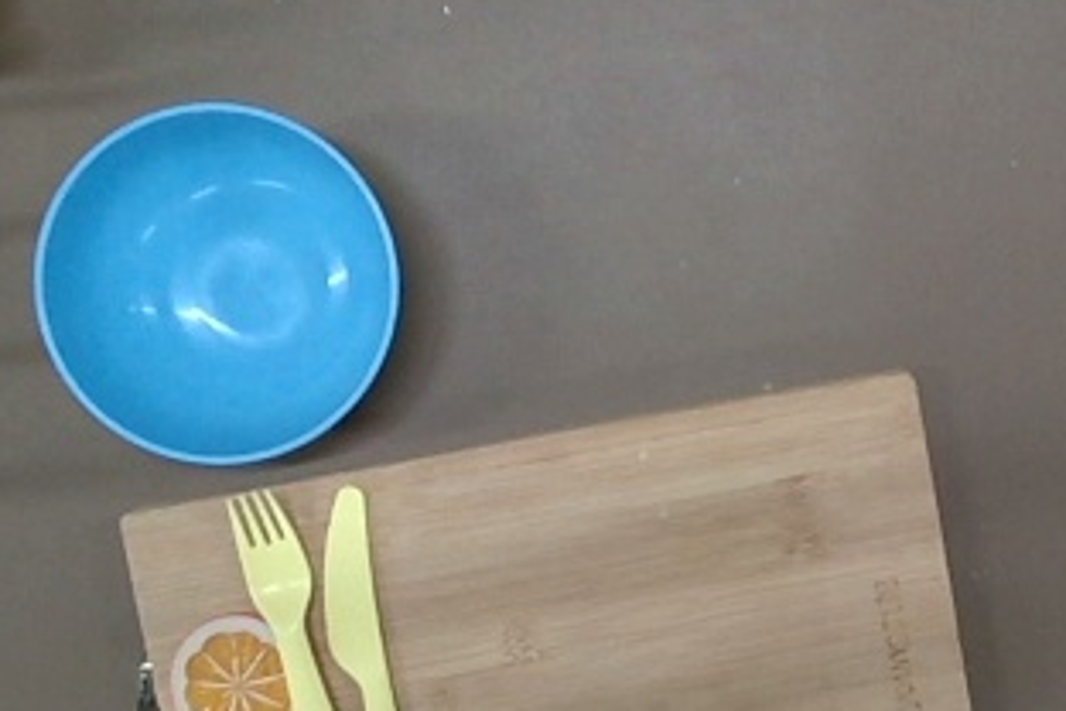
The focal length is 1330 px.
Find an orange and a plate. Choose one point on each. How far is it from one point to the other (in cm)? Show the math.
Orange: pixel (234, 695), depth ≈ 53.6 cm
Plate: pixel (216, 285), depth ≈ 53.2 cm
Offset in the image plane ≈ 16.6 cm
Depth offset = 53.6 − 53.2 = 0.4 cm
Total distance = √(offset in the image plane² + depth offset²) = √(16.6² + 0.4²) = 16.6 cm
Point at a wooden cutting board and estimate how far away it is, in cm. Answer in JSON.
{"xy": [674, 627], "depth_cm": 54.6}
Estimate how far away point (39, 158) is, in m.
0.54
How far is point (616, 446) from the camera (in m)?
0.54
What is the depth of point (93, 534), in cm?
54.8
